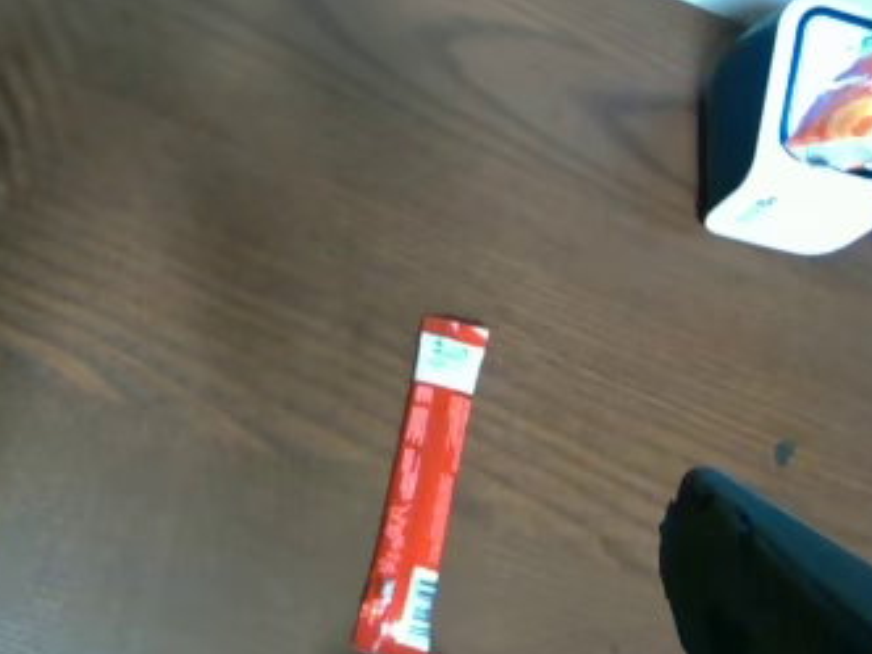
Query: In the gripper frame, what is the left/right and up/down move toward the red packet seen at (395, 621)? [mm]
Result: Move 33 mm right and 259 mm down.
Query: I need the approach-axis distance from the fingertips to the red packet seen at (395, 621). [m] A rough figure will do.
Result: 0.19 m more.
